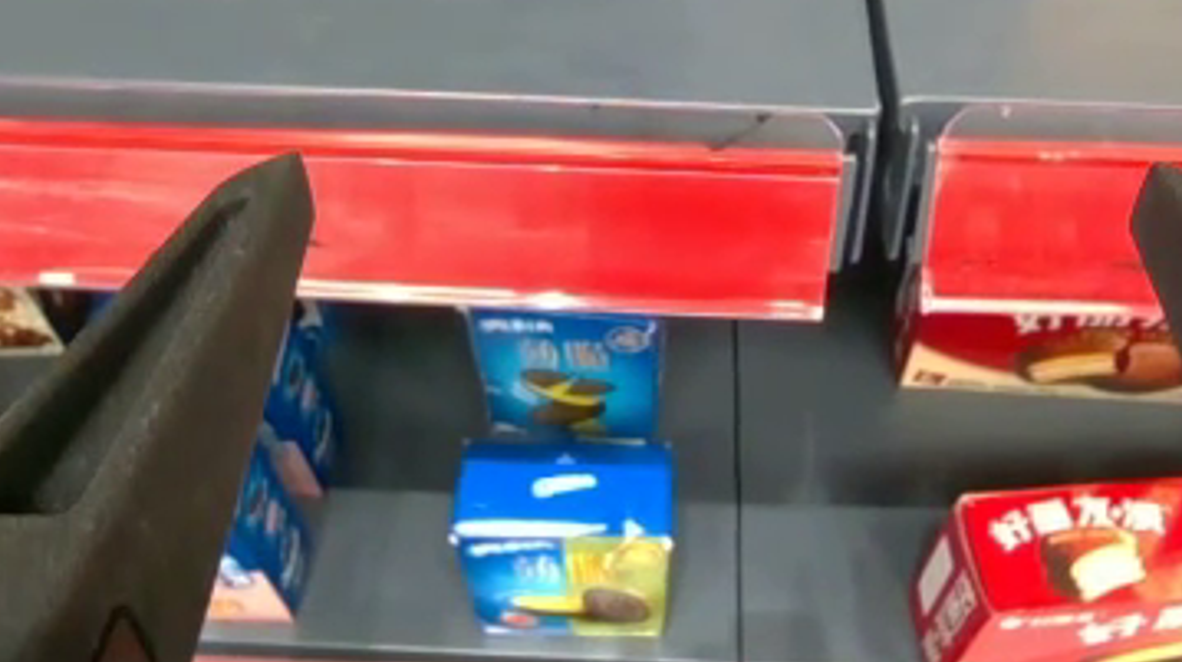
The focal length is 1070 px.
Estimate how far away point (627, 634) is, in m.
0.547
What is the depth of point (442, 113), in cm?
23.4
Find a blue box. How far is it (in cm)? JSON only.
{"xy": [561, 505], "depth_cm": 47.1}
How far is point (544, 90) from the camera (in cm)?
23.5
